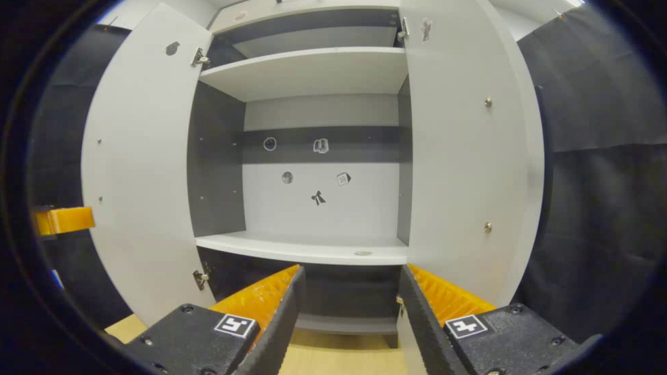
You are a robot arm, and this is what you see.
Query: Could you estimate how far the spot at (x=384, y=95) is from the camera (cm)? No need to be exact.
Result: 56 cm
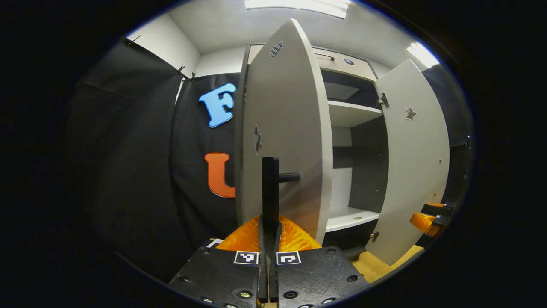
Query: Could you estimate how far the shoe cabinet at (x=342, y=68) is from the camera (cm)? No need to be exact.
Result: 34 cm
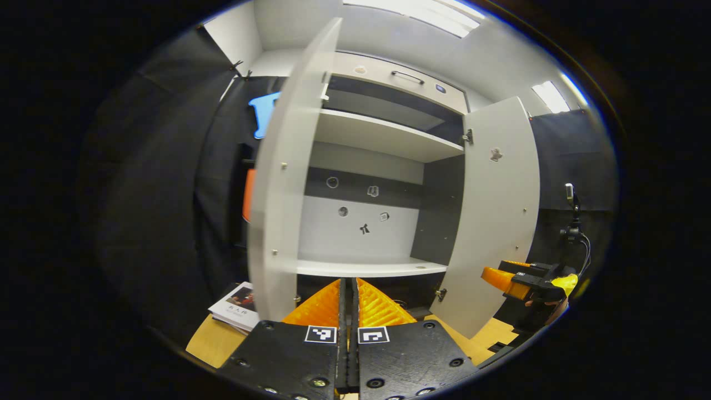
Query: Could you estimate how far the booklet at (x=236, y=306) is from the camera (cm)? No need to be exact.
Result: 43 cm
